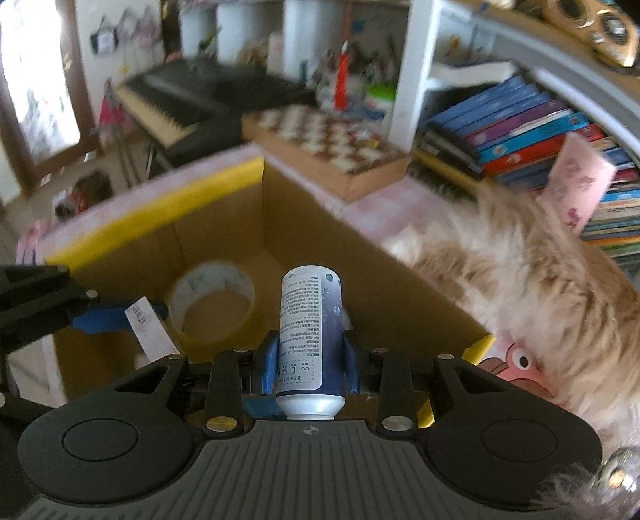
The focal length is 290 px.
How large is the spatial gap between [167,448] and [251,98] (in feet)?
2.20

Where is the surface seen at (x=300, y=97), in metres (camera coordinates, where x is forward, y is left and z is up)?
(0.575, 0.018, 0.365)

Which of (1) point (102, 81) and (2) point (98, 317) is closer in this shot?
(2) point (98, 317)

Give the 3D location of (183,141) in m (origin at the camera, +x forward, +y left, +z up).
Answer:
(0.497, 0.237, 0.235)

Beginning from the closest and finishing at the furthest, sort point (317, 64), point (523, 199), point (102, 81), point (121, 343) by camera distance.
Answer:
point (121, 343), point (523, 199), point (317, 64), point (102, 81)

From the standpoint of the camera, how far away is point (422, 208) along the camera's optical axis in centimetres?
41.8

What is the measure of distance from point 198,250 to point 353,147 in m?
0.29

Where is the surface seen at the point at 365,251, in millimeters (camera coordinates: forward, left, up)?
(203, -39, 10)

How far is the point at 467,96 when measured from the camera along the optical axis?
1.327 feet

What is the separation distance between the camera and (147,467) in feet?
0.13

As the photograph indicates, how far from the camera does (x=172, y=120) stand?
0.57m

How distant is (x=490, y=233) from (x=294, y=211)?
0.21 m

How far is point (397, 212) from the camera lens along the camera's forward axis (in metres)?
0.41

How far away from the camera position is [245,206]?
27.7 cm

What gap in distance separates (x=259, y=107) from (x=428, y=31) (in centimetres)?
36.2

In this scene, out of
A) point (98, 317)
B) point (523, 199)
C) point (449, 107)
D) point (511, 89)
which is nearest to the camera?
point (98, 317)

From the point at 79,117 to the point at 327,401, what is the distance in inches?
107.64

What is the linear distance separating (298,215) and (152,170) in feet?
4.14

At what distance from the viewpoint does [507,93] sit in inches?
13.16

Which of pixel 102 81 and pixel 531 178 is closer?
pixel 531 178

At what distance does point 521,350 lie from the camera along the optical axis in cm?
26.0

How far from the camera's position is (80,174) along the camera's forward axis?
182.8 centimetres

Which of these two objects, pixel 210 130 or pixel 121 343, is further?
pixel 210 130
